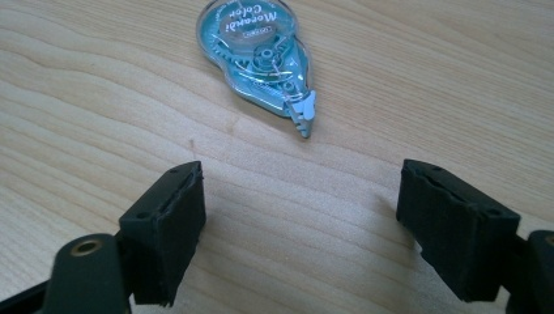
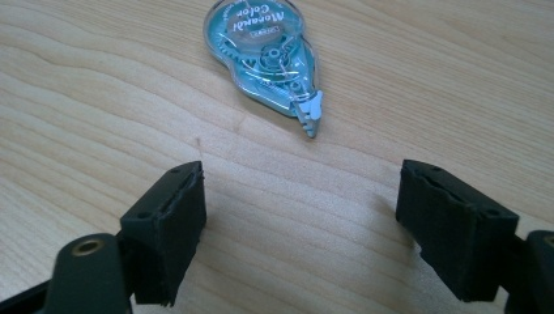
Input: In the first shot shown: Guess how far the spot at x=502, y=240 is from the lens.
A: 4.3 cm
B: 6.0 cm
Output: B
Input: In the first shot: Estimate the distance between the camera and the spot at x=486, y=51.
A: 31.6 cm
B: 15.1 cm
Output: B
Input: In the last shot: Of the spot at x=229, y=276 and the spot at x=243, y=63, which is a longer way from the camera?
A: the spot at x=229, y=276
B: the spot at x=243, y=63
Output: B
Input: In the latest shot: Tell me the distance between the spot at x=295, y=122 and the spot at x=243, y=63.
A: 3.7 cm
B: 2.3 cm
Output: A
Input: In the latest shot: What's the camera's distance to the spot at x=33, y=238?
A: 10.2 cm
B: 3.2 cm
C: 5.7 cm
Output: A
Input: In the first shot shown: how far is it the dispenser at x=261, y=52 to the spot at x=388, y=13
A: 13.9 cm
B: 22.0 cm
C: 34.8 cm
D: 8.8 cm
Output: D
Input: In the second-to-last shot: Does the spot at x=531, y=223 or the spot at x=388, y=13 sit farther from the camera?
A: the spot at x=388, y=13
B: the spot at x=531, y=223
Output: A
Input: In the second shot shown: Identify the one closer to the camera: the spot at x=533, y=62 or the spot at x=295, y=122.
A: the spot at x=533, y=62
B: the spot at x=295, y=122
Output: B
